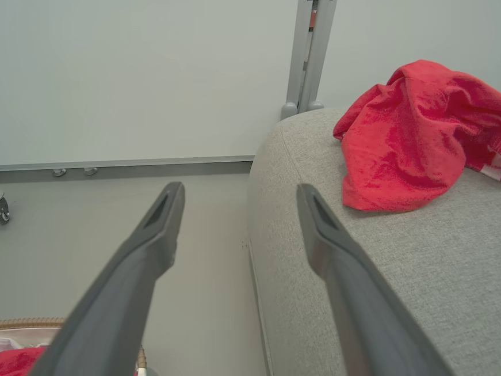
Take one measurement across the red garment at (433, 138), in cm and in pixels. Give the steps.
Real span ≈ 11.9 cm
Opposite edges: (413, 62), (448, 190)
Span in the image = √((448 - 413)² + (190 - 62)²) = 133 px
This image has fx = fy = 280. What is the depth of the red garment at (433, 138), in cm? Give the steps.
Depth = focal length × real span / span in the image = 280 × 11.9 / 133 = 25.1 cm
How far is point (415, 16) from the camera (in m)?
0.607
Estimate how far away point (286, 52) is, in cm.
63.9
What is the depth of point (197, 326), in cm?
50.7
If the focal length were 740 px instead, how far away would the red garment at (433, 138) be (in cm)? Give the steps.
Depth = focal length × real span / span in the image = 740 × 11.9 / 133 = 66.2 cm
